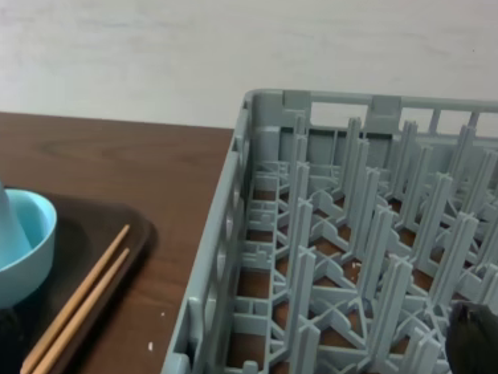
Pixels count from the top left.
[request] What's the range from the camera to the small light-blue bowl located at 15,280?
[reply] 299mm.
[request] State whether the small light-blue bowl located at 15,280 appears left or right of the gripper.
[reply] Left.
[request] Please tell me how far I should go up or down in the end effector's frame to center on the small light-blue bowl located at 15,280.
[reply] Down by 113mm.
